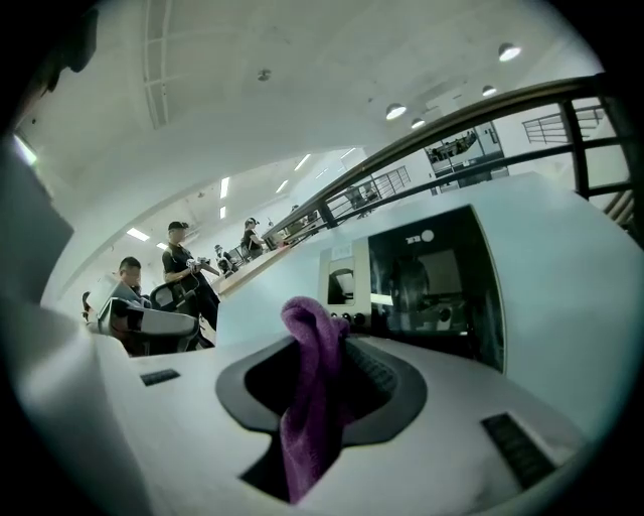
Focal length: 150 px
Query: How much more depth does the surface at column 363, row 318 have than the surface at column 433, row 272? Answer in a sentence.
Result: The depth of the surface at column 363, row 318 exceeds that of the surface at column 433, row 272 by 3 cm.
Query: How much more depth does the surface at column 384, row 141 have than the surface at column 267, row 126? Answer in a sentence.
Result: The depth of the surface at column 384, row 141 exceeds that of the surface at column 267, row 126 by 259 cm.
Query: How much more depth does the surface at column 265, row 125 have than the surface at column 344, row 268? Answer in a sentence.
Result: The depth of the surface at column 265, row 125 exceeds that of the surface at column 344, row 268 by 205 cm.
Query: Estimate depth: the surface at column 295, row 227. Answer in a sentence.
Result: The surface at column 295, row 227 sits 312 cm from the camera.
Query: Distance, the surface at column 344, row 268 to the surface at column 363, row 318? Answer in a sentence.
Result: Going straight from the surface at column 344, row 268 to the surface at column 363, row 318 covers 5 cm.
